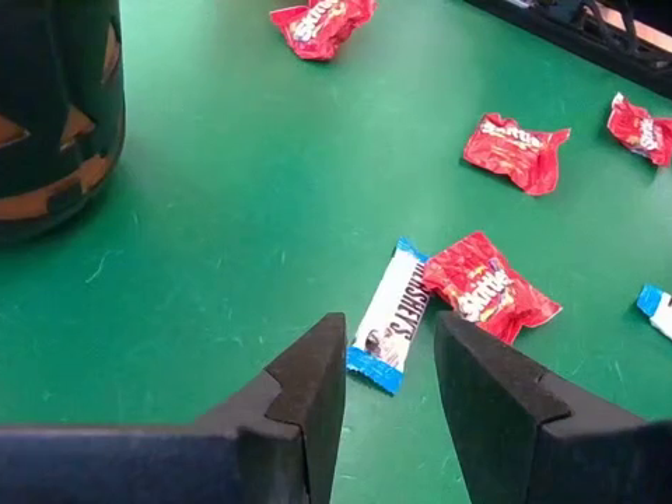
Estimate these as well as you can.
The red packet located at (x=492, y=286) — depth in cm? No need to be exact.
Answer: 27 cm.
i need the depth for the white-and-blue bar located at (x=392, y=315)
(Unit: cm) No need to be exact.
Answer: 25 cm.
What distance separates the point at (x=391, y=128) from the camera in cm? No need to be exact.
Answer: 35 cm.
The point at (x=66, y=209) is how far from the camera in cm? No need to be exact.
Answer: 22 cm.
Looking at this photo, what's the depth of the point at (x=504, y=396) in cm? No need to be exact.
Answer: 7 cm.
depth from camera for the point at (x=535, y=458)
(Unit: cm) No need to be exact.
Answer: 6 cm.
